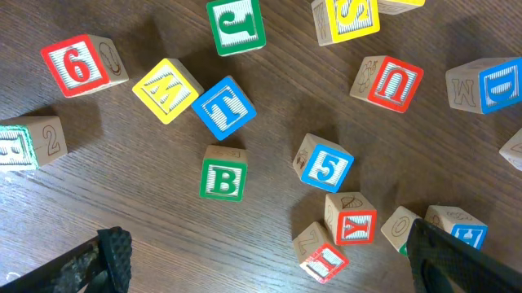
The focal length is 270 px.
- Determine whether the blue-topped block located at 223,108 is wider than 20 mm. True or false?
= true
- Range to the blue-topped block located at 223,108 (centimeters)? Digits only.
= 16.9
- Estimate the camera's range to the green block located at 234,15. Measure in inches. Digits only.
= 6.0
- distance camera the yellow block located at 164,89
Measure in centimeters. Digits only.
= 16.3
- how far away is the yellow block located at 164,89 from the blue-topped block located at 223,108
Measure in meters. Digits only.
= 0.038
